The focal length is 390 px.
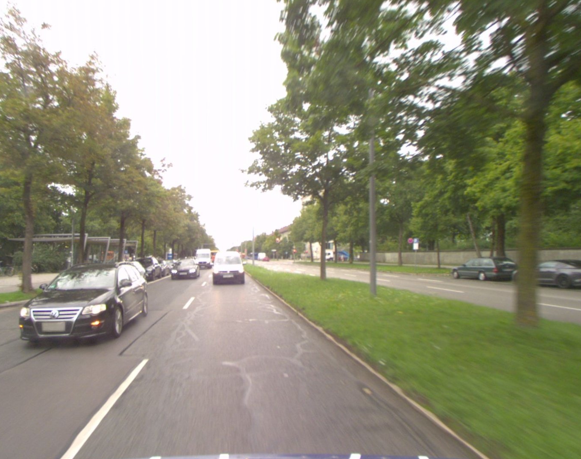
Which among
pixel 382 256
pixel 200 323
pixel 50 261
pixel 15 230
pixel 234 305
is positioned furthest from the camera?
pixel 382 256

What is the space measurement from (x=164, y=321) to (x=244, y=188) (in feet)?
25.3

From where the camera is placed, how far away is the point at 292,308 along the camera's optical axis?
10.9 metres

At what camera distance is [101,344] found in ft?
22.6

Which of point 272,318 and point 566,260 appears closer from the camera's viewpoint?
point 272,318

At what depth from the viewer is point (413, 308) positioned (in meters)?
10.2

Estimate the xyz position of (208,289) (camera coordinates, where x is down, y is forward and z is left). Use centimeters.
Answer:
(295, 1861, 414)

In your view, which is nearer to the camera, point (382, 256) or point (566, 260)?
point (566, 260)

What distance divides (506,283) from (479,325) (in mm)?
18549

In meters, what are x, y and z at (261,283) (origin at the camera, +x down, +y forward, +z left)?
(2.85, 20.30, 1.72)

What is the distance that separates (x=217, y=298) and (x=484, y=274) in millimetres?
18461

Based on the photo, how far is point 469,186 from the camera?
2833cm

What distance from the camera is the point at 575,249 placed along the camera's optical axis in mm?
38690

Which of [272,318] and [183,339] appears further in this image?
[272,318]

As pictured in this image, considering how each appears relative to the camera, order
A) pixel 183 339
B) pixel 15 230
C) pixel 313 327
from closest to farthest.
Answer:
pixel 183 339, pixel 313 327, pixel 15 230

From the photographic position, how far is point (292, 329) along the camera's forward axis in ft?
27.8

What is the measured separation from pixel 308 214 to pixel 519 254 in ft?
227

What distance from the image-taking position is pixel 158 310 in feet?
37.5

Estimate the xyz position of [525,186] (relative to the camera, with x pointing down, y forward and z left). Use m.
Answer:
(-0.57, 6.22, -3.22)

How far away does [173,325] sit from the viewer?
29.9 feet

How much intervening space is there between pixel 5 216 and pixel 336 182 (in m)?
36.6

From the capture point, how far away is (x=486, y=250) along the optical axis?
163ft

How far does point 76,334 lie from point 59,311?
493 mm
